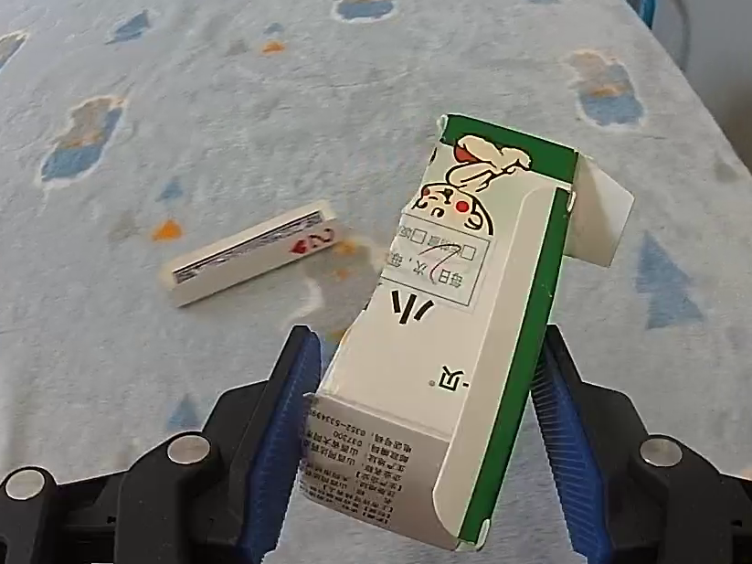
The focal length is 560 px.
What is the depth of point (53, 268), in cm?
24.4
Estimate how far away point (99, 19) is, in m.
0.418
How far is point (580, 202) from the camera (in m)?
0.128
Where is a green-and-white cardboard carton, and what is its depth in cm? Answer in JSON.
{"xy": [418, 406], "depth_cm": 9.7}
